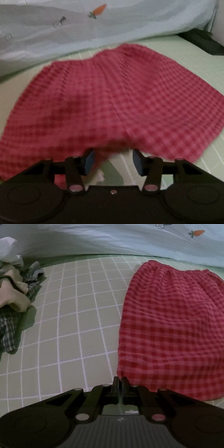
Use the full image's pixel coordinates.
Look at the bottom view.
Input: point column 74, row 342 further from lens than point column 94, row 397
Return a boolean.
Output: True
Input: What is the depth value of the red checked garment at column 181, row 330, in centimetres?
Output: 20.9
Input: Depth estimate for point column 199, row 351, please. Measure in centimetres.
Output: 18.7
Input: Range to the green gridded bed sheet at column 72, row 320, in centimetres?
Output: 23.7
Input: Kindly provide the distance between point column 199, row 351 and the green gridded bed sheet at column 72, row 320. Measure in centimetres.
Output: 24.2
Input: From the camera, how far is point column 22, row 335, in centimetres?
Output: 21.9
